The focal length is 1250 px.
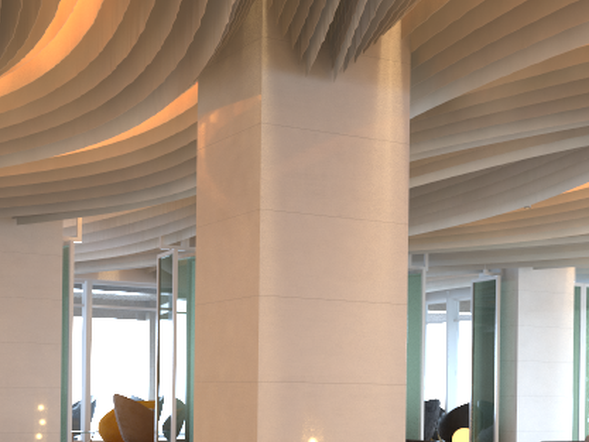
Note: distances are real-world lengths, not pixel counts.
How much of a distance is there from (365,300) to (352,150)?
113cm

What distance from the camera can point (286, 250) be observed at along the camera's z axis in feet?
30.7

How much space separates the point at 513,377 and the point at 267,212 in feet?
43.8

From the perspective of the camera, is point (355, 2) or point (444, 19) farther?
point (444, 19)

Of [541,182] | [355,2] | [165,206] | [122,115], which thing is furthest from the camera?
[165,206]

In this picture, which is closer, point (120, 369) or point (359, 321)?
point (359, 321)

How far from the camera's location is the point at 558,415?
21956 mm

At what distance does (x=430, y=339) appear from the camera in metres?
29.4

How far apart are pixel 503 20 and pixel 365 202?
5.75 feet

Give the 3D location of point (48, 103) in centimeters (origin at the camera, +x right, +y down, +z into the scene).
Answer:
(-223, -104, 1226)

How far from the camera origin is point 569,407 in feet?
72.5

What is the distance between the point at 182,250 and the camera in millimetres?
19813

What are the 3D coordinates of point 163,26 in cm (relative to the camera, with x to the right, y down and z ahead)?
(-91, -137, 949)

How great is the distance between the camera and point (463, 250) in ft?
64.4

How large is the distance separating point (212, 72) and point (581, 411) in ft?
47.8

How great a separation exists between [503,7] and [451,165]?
4672 millimetres

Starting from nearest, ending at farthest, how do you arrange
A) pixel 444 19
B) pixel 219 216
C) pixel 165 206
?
pixel 444 19
pixel 219 216
pixel 165 206

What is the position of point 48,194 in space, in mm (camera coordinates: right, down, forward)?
(-3082, -300, 16716)

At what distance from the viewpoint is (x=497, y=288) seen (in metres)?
22.0

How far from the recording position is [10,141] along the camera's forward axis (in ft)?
44.1

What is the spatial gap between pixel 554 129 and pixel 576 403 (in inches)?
505

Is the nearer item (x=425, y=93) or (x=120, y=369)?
(x=425, y=93)

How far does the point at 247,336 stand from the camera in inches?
368
